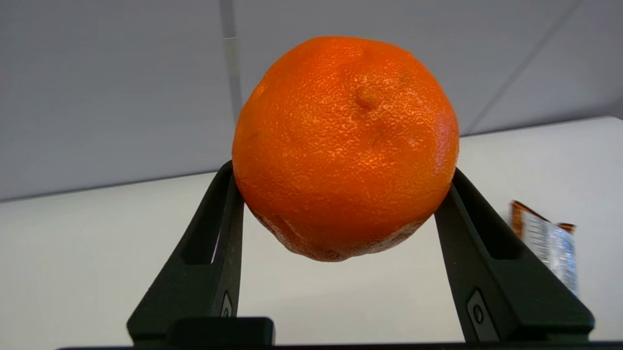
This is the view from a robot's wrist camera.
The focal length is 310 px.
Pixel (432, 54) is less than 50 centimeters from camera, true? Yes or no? yes
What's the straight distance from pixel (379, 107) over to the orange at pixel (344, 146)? 1.3 centimeters
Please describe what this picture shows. The picture shows an orange citrus fruit between the two dark fingers of a gripper, above a white surface with a small packet lying to the right and a grey panelled backdrop behind.
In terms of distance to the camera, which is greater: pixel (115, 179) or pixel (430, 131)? pixel (115, 179)
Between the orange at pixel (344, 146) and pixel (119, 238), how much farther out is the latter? 33.5 centimeters
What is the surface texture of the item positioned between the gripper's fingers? Its surface is dimpled and slightly glossy.
